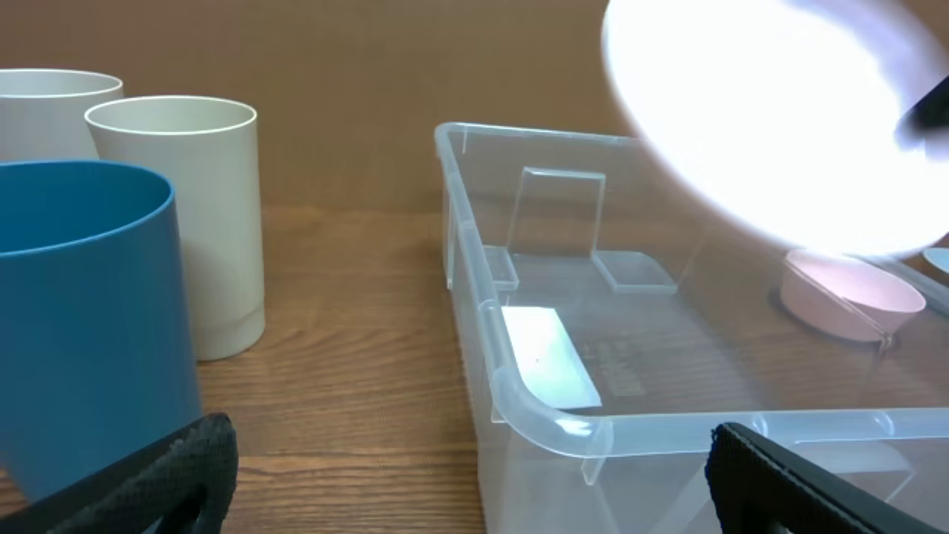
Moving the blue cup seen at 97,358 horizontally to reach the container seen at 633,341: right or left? Right
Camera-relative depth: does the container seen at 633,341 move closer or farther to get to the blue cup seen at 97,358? Closer
